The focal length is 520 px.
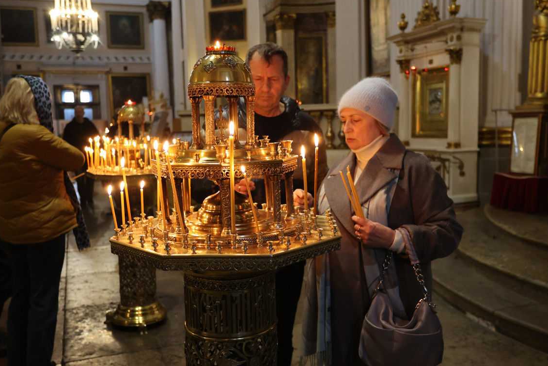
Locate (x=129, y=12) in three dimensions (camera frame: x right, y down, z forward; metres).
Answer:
(-5.83, -6.86, 20.85)

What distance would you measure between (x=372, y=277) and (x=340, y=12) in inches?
392

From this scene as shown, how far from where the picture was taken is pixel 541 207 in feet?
19.3

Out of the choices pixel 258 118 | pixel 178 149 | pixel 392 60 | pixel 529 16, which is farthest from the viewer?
pixel 392 60

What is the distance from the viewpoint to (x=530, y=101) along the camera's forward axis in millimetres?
6346

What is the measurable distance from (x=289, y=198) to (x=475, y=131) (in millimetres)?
5774

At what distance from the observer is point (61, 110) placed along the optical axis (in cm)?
2050

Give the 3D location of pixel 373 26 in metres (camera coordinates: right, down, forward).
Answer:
(2.07, -3.23, 10.68)

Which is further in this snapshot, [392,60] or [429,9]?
[392,60]

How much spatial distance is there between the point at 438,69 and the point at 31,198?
5.91 meters

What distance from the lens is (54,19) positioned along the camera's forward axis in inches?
481

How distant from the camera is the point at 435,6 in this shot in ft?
24.1

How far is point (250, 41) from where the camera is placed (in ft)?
47.2

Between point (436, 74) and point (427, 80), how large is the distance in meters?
0.23

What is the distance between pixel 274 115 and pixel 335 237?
3.18 feet

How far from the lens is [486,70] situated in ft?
23.2

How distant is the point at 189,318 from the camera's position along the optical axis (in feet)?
6.15

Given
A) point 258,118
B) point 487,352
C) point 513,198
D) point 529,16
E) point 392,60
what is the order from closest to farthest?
1. point 258,118
2. point 487,352
3. point 513,198
4. point 529,16
5. point 392,60

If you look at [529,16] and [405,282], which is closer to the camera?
[405,282]

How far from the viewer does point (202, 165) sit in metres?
1.65

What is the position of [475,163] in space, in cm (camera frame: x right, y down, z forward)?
(276, -27, 705)

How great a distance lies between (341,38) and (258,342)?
10119mm
